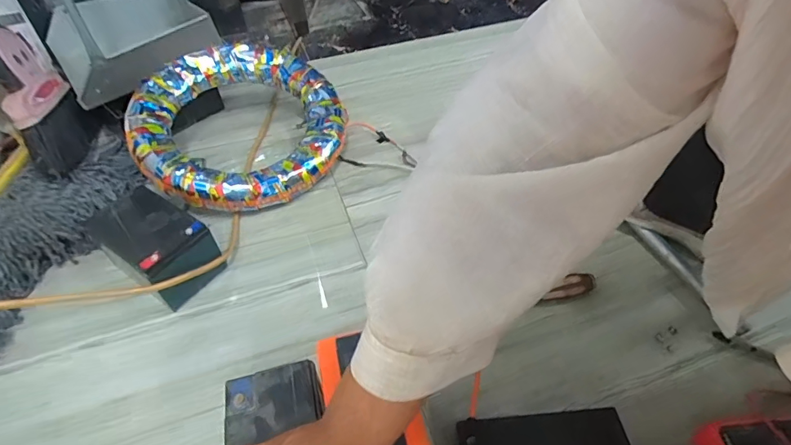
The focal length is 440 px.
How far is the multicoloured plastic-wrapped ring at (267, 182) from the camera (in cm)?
83.5
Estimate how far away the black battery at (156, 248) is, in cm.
66.6
